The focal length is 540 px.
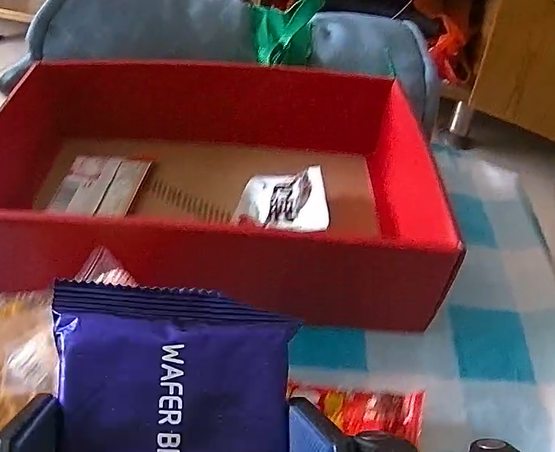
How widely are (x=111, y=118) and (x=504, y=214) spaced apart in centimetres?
31.3

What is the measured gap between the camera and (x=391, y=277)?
0.892 feet

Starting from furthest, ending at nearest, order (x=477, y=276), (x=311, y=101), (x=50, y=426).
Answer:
(x=311, y=101) > (x=477, y=276) > (x=50, y=426)

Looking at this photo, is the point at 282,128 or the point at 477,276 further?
the point at 282,128

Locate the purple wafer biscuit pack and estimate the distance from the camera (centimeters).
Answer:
(172,416), 12.6 centimeters

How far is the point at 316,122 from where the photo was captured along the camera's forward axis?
1.344 ft

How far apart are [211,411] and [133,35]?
1.139 feet

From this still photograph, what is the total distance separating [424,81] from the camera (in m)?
0.446

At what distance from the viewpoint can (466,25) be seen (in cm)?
89.0

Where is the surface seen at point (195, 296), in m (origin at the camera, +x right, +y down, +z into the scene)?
(-0.022, 0.019, 0.146)

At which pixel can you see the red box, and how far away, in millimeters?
(208, 271), 269 millimeters

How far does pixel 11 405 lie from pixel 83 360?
0.114 meters

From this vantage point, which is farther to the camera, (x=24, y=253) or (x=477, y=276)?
(x=477, y=276)

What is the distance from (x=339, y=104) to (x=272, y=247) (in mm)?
183

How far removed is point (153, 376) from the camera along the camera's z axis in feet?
0.424

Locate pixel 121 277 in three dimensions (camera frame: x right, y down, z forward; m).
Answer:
(-0.069, 0.022, 0.231)

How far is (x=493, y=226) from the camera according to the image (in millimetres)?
384

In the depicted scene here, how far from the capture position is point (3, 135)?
0.319 metres

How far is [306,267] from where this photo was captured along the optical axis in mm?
267
